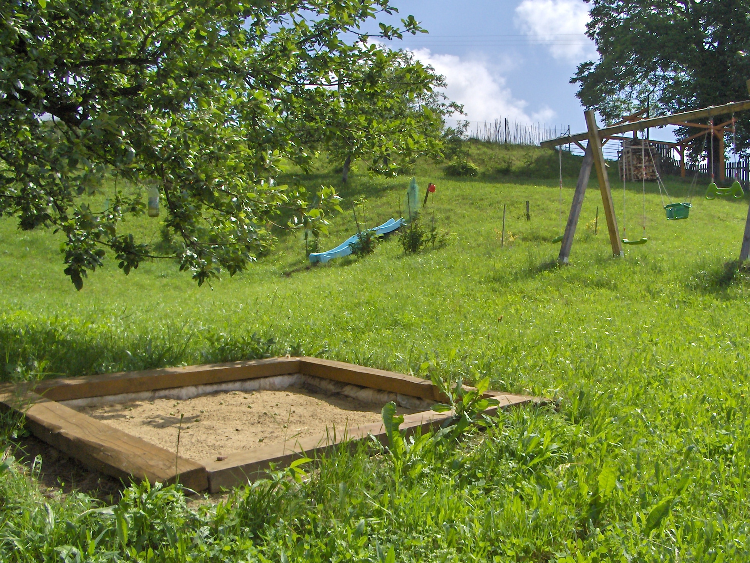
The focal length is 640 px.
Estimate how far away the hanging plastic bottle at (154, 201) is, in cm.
689.1
